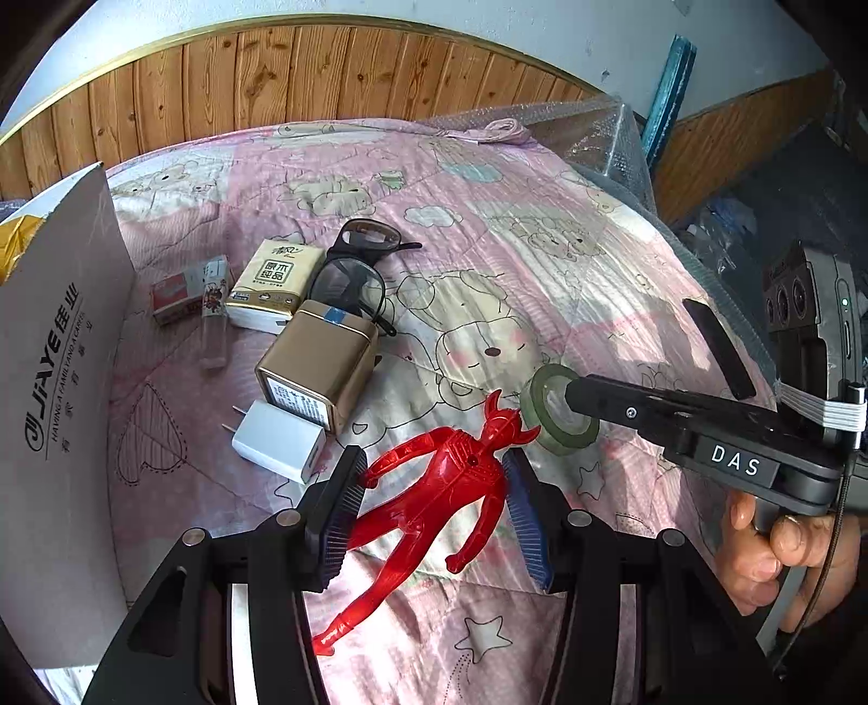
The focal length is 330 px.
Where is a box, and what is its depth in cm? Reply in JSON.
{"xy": [314, 373], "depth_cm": 15.0}
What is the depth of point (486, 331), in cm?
25.4
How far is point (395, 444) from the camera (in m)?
0.185
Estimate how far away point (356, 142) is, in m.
0.444
